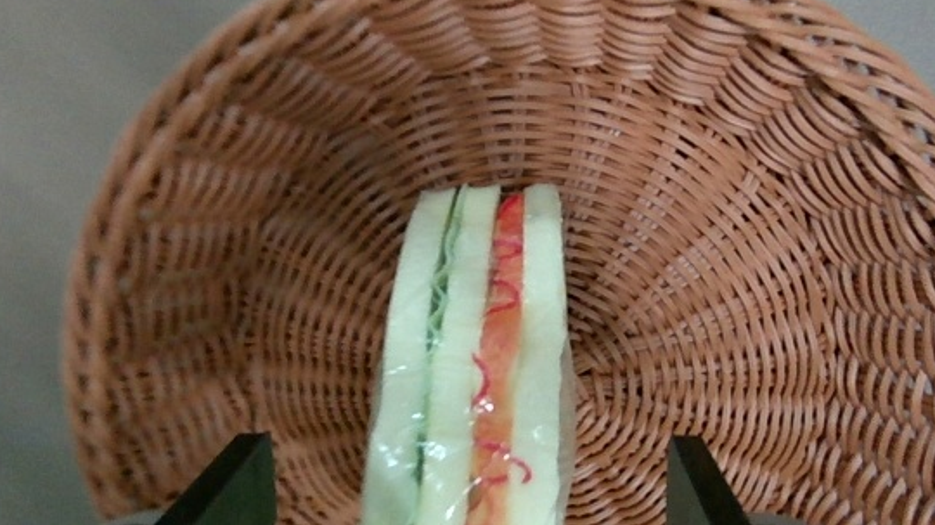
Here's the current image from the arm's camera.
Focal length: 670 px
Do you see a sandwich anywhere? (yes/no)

Yes.

